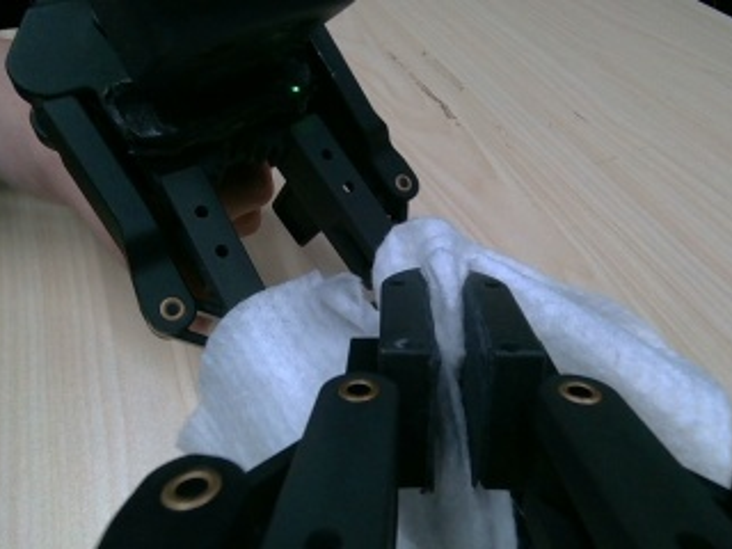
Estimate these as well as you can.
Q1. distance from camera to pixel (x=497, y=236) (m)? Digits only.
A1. 0.236

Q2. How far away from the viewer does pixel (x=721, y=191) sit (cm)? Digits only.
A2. 26.8

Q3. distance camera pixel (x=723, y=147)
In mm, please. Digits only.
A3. 297

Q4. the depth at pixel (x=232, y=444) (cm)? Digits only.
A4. 9.3

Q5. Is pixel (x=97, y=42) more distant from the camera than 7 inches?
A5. No.

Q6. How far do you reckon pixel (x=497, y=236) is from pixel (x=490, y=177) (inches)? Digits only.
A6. 1.8

